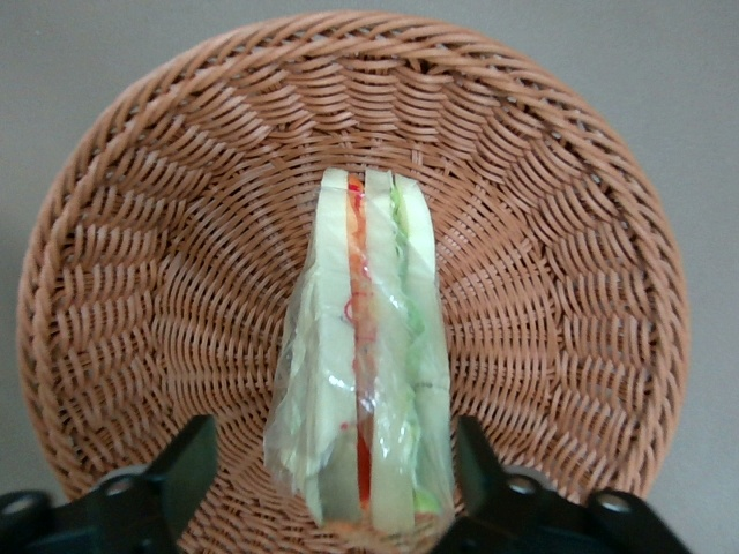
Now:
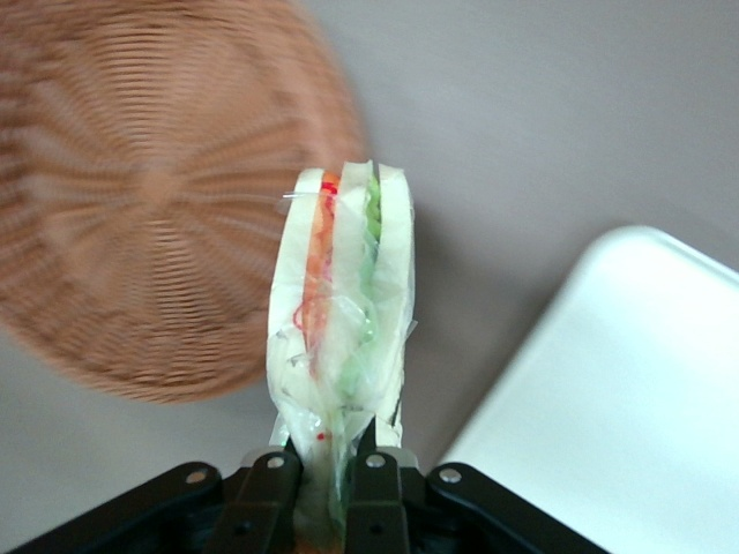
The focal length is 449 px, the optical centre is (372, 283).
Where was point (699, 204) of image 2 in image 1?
out of view
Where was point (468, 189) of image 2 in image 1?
[696, 478]
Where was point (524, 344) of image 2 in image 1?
out of view
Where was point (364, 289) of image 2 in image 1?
moved
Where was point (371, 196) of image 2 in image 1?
moved
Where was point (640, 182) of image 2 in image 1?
out of view
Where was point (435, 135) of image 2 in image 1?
[691, 412]
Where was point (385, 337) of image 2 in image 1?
moved
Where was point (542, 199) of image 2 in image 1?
out of view
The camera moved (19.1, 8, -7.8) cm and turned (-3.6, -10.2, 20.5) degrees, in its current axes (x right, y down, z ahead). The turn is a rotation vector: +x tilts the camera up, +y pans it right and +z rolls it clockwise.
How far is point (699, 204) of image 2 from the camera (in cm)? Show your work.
In image 1: out of view, so can't triangulate
Depth ≈ 28.3 cm
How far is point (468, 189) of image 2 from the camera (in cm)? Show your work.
In image 1: (696, 478)
Lens distortion: small
Corrected for the turn = (696, 478) rotated by (3.6, 10.2, -20.5) degrees = (883, 318)
Parallax in x = 883 - 468 = 415 px
Pixels from centre = 883 - 372 = 511 px
Depth = (focal length * move right - pixels from centre * move ahead) / parallax = (449 * 19.1 - 511 * (-7.8)) / 415 = (8575.9 - (-3985.8)) / 415 = 12561.7 / 415 = 30.3 cm
